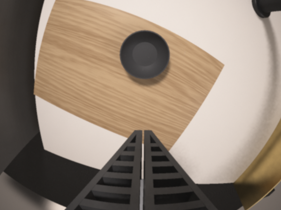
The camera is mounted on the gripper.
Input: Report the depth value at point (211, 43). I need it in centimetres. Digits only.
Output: 33.1
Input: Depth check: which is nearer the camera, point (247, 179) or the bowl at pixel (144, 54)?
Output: bowl at pixel (144, 54)
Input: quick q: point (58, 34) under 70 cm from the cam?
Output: yes
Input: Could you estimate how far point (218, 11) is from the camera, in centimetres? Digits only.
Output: 28.7
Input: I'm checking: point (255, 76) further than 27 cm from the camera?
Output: yes
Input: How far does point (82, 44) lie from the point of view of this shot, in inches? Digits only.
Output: 13.7
